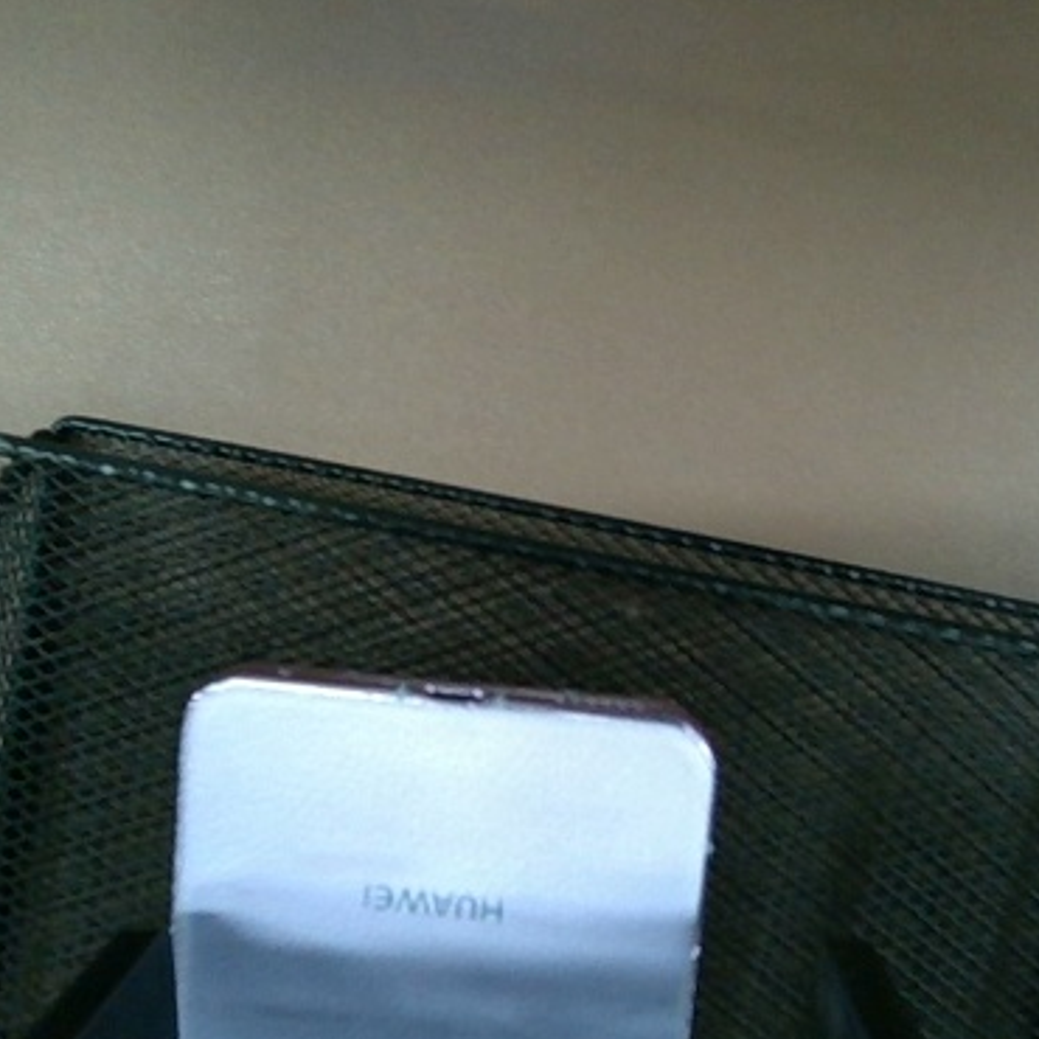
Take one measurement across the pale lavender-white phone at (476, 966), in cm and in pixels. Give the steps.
Real size ≈ 7.2 cm
Edge pixels: (173, 954), (695, 976)
Size in pixels = √((695 − 173)² + (976 − 954)²) = 522 px
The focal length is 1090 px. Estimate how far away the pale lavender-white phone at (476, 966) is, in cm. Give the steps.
Depth = focal length × real size ÷ size in pixels = 1090 × 7.2 ÷ 522 = 15.0 cm
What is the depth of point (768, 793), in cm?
23.8
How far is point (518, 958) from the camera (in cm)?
15.1
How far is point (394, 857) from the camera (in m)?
0.148
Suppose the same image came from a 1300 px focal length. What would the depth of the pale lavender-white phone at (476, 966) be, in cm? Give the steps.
Depth = focal length × real size ÷ size in pixels = 1300 × 7.2 ÷ 522 = 17.9 cm
